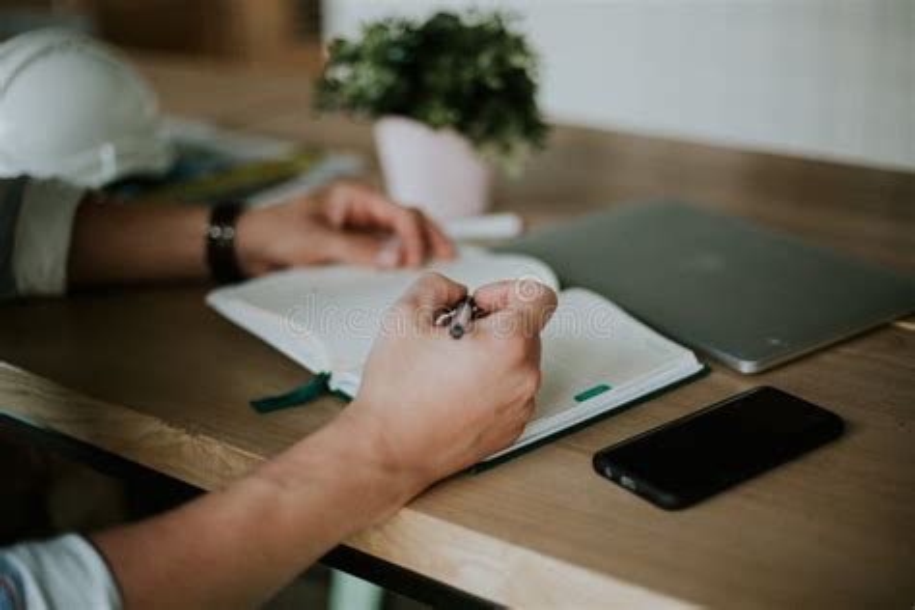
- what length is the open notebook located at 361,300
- I'd say 29.0cm.
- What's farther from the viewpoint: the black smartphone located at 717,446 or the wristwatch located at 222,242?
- The wristwatch is more distant.
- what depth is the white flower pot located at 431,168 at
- It's 119.0cm away.
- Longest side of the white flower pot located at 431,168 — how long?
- Approximately 10.1cm.
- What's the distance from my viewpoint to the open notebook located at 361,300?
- Somewhere near 99.7cm.
